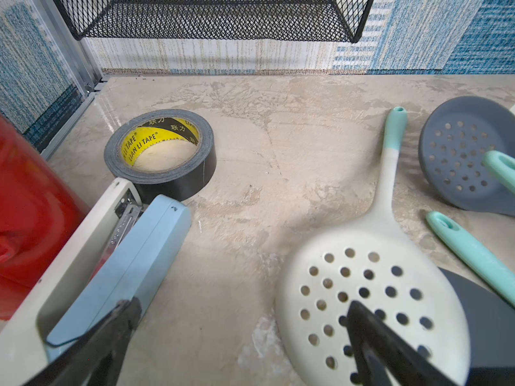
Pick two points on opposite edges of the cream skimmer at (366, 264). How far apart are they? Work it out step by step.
Actual size ≈ 8.9 cm
Edge pixels: (276, 291), (419, 249)
Apparent size = √((419 - 276)² + (291 - 249)²) = 149 px
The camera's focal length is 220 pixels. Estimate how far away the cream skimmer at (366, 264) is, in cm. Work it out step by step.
Depth = focal length · actual size / apparent size = 220 · 8.9 / 149 = 13.1 cm
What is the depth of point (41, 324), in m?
0.114
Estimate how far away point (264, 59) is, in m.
0.355
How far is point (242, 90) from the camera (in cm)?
31.8
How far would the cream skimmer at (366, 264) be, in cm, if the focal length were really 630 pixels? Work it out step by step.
Depth = focal length · actual size / apparent size = 630 · 8.9 / 149 = 37.6 cm
